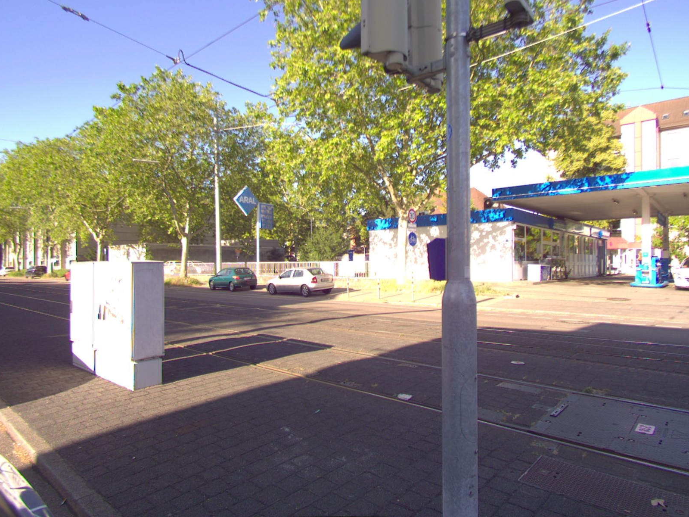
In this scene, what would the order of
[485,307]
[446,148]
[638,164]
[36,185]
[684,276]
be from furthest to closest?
[638,164] → [36,185] → [684,276] → [485,307] → [446,148]

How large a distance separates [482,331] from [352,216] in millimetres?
49716

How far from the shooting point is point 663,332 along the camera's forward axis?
8651 mm

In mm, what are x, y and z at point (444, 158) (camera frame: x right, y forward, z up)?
(438, 1885, 427)

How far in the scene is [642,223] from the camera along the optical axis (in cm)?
4919

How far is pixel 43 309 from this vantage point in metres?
13.9

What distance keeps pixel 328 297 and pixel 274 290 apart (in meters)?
3.53

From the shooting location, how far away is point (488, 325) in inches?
369

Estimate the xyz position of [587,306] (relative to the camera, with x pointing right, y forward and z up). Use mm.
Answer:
(8208, 14543, -1563)

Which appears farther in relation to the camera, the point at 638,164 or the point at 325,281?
the point at 638,164

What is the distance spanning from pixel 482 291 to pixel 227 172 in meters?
27.9

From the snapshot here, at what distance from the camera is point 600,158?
158ft

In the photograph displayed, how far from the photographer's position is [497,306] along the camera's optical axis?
15.4 m

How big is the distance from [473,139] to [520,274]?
23.5 metres

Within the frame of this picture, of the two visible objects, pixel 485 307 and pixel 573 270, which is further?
pixel 573 270

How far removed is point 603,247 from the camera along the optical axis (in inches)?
1608

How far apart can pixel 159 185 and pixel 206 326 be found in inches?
1154

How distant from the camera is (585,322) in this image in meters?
11.0

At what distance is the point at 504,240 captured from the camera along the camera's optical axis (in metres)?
22.9

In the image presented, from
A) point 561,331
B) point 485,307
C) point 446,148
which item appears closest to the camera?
point 446,148

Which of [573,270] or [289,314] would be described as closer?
[289,314]

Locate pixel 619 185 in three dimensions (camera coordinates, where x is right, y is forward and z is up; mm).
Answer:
(12405, 19397, 3227)

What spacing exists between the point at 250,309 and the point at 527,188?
51.7ft
